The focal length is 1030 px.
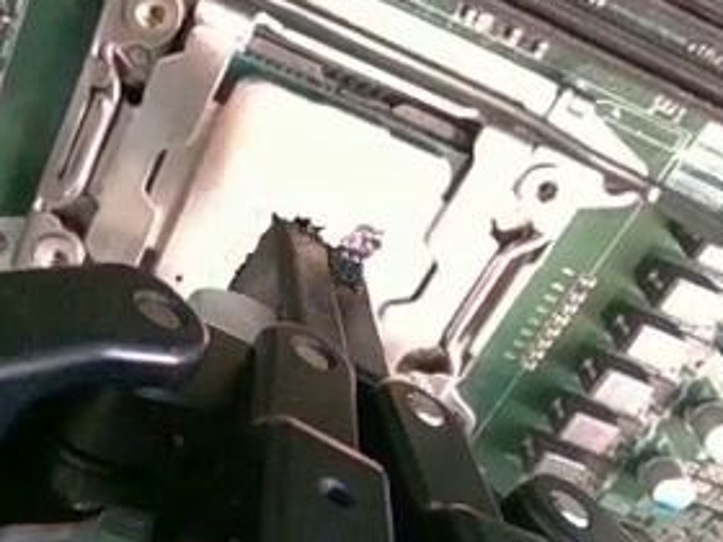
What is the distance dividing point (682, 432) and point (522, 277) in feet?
0.171

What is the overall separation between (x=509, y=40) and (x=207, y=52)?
47 millimetres

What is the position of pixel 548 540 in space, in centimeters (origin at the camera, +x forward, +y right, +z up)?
(11.4, 2.0, -3.0)

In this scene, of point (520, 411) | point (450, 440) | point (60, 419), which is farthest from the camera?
point (520, 411)

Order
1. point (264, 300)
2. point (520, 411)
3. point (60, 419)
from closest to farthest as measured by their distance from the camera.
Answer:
point (60, 419), point (264, 300), point (520, 411)

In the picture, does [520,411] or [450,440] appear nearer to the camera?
[450,440]

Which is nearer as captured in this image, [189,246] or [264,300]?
[264,300]

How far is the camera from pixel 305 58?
6.47 inches

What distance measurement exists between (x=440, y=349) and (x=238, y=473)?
0.094 metres

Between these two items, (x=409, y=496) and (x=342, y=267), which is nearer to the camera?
(x=409, y=496)

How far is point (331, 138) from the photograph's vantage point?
0.543 ft

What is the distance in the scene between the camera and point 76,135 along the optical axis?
0.537ft

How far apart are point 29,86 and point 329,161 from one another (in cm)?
5.1

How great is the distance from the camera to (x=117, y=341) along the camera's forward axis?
4.06 inches

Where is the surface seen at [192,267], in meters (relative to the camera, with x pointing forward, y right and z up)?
(0.177, -0.030, 0.001)

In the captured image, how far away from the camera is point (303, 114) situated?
0.163 m

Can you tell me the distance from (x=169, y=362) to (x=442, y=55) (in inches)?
3.16

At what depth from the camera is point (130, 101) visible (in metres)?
0.163

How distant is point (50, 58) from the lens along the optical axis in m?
0.164

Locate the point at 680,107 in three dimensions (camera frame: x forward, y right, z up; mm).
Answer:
(176, 51, 26)

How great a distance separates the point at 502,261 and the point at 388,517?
3.66 inches

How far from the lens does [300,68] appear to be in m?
0.164

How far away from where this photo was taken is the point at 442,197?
172 mm
